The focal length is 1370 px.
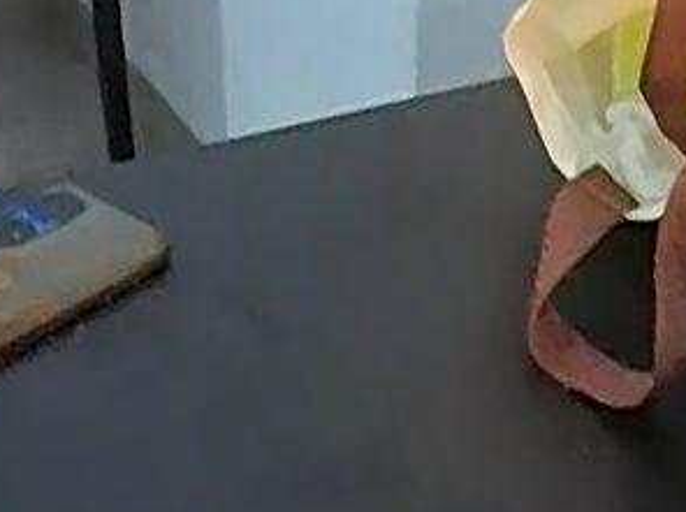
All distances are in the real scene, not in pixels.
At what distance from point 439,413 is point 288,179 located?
0.19 meters

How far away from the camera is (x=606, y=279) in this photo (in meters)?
0.54

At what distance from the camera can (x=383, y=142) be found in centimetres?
70.0

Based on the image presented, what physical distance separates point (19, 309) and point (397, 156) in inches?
8.70

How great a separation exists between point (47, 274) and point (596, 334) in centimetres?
22.5

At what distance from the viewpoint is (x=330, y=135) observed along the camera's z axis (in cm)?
69.3

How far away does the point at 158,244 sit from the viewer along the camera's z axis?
23.22 inches

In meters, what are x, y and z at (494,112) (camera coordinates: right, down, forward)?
(0.080, -0.076, 0.714)

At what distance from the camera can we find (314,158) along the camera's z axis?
2.262 feet

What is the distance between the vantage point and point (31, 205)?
24.00 inches

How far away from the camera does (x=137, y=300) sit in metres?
0.58

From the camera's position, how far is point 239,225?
68.2 centimetres

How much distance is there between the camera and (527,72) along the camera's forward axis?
56.7cm

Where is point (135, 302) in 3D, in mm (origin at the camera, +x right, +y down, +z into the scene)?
(-85, 19, 576)

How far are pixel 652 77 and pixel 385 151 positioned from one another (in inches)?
7.28

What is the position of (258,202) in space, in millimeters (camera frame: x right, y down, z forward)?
(-42, -27, 683)
